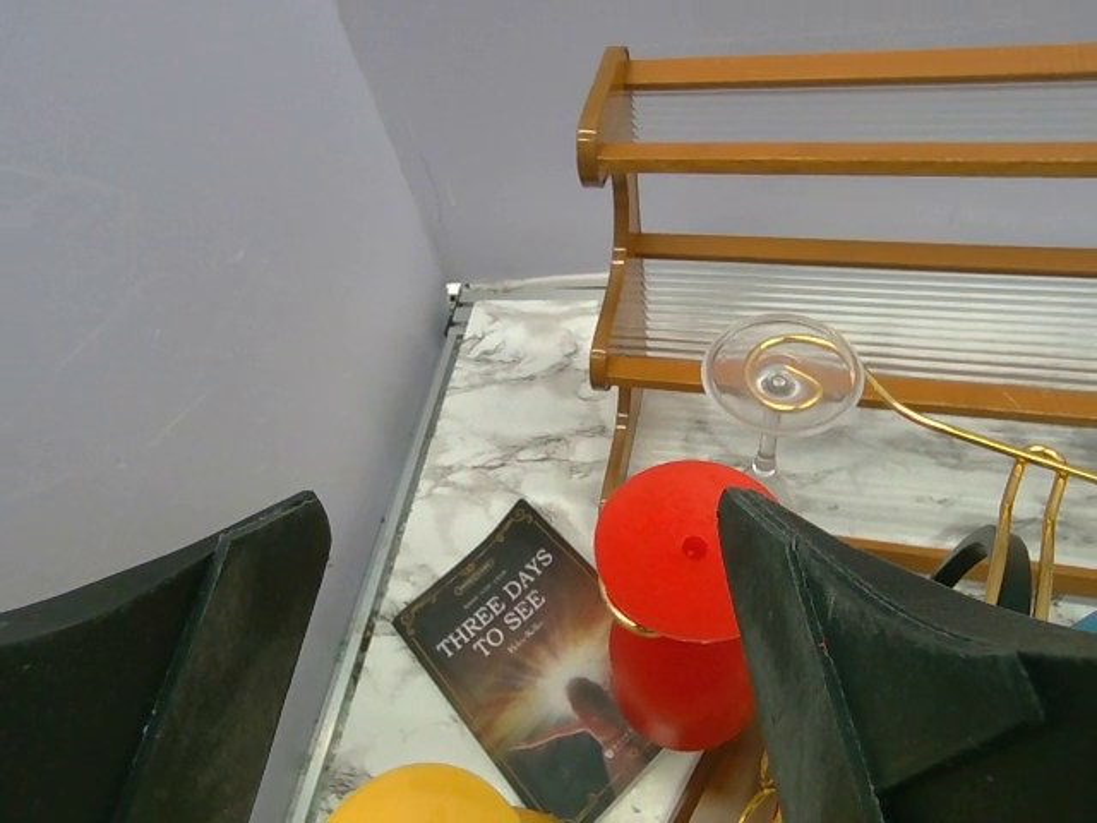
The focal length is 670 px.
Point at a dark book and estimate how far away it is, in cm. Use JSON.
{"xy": [508, 633], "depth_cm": 50.7}
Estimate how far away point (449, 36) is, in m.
0.553
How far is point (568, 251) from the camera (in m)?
0.719
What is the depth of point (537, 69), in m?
0.565
